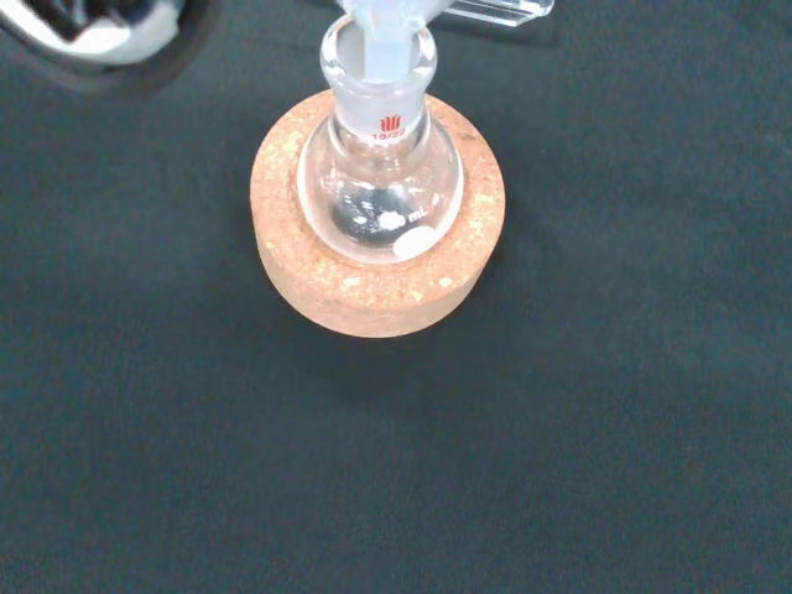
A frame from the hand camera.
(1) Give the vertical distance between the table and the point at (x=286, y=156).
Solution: Approximately 0.031m.
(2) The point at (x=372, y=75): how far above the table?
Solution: Approximately 0.090m.
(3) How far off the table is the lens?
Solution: Approximately 0.232m.
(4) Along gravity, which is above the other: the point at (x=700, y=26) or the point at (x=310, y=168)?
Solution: The point at (x=310, y=168).
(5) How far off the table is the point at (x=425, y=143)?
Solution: Approximately 0.056m.
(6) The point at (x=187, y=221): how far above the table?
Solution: Approximately 0.000m.
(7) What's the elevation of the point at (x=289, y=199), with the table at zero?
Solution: Approximately 0.031m.
